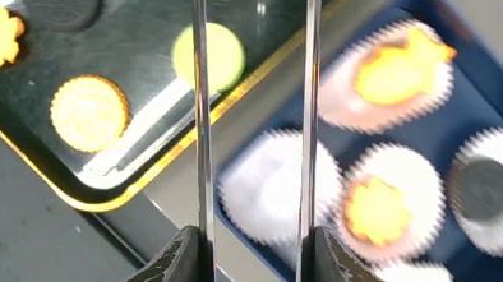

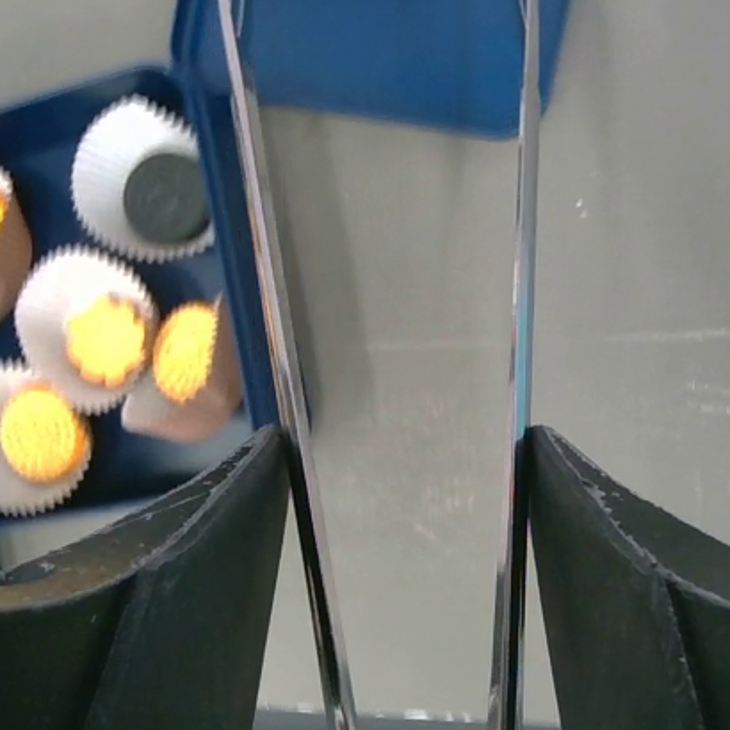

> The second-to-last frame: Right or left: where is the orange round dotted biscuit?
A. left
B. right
A
